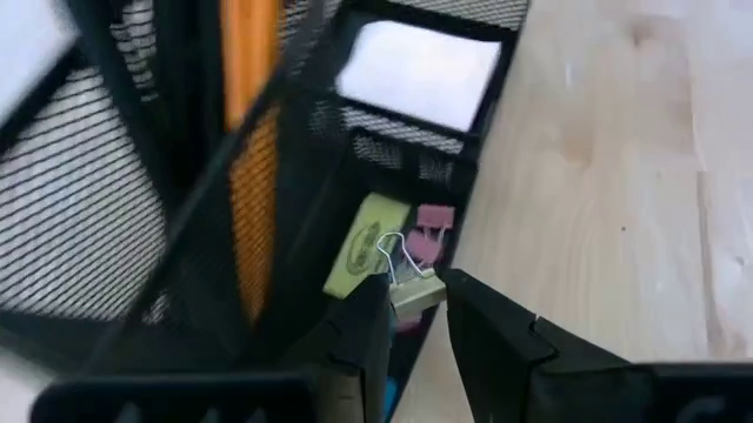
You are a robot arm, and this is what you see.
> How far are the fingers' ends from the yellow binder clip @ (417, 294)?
Looks like 0.008 m.
